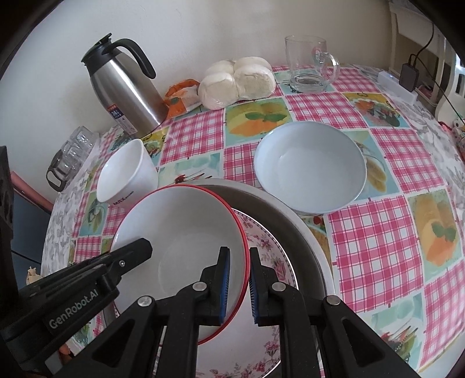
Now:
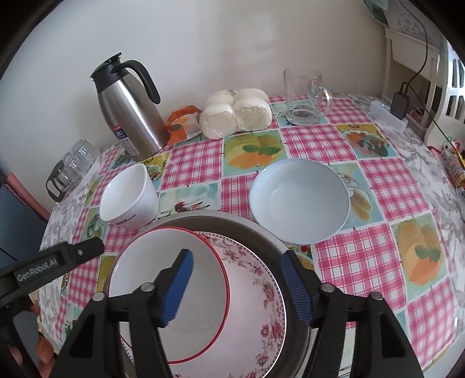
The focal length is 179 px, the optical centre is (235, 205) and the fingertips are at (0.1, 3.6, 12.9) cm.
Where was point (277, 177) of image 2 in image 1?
[285, 141]
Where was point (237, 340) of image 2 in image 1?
[244, 325]
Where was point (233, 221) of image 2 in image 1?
[237, 189]
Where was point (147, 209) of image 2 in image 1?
[145, 185]
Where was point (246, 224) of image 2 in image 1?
[251, 192]
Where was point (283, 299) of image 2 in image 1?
[295, 278]
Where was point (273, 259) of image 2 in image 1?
[283, 231]
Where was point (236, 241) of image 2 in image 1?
[241, 212]
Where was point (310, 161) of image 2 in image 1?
[320, 125]
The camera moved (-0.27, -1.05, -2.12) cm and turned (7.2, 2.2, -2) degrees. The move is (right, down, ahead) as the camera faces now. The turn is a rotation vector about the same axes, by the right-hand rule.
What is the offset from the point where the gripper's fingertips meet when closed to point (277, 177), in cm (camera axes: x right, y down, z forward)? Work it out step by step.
Match in image 1: (285, 141)
Lens distortion: too large to triangulate
Estimated depth ≈ 21.9 cm
Right of the camera ≈ 5.3 cm
Down from the camera ≈ -3.5 cm
Offset = (right, down, depth) - fingertips = (5.3, -3.5, 21.9) - (0.1, 3.6, 12.9) = (5.2, -7.1, 9.0) cm
If I closed now, would that point be between the fingertips? no
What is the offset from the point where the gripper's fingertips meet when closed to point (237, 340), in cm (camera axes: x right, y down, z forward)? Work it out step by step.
Match in image 1: (244, 325)
Lens distortion: too large to triangulate
Estimated depth ≈ 13.5 cm
Right of the camera ≈ 0.2 cm
Down from the camera ≈ 12.9 cm
Offset = (right, down, depth) - fingertips = (0.2, 12.9, 13.5) - (0.1, 3.6, 12.9) = (0.1, 9.3, 0.6) cm
If I closed now, would that point be between the fingertips? no
